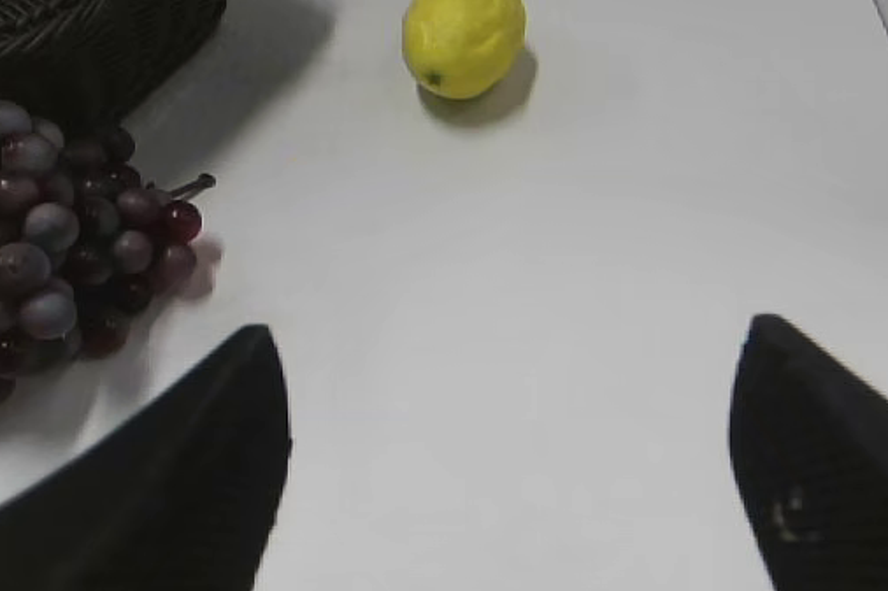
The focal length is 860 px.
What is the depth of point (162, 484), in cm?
8.0
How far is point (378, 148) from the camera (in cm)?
43.7
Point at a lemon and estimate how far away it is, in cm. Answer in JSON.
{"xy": [464, 18], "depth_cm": 41.6}
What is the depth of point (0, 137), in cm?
32.1
